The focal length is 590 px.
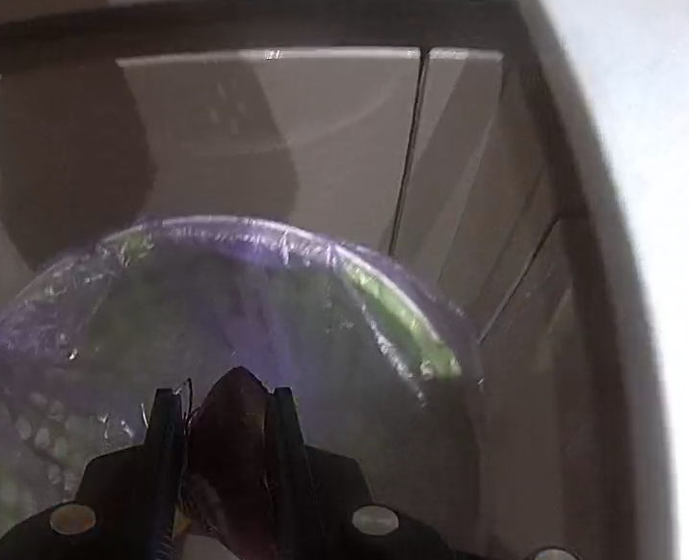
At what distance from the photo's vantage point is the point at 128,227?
30.1cm

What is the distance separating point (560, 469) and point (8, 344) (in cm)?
26.6

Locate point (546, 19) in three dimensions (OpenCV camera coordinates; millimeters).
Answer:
(69, -82, 173)

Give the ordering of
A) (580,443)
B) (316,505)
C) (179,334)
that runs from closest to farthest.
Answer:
(316,505), (580,443), (179,334)

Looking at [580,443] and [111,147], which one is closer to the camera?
[580,443]

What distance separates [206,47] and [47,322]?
16.6cm

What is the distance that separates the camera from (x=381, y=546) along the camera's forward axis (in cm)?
7.4

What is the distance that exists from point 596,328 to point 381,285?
13.9 cm

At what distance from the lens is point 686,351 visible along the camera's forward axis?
0.395 feet

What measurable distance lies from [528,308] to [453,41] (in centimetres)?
11.3

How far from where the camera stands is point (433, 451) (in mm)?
270

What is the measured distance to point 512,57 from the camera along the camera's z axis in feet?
0.750

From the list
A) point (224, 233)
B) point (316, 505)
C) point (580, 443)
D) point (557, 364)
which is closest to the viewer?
point (316, 505)

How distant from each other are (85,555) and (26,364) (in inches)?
10.02

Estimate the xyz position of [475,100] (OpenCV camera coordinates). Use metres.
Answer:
(0.063, -0.081, 0.262)

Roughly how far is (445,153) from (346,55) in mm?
82

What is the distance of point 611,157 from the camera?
0.145 m

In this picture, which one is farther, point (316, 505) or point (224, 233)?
point (224, 233)

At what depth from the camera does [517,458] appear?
232 millimetres

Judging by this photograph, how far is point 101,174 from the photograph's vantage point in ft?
0.967

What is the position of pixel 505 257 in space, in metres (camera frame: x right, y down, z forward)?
(0.074, -0.010, 0.265)

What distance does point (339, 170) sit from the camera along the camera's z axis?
1.013 ft
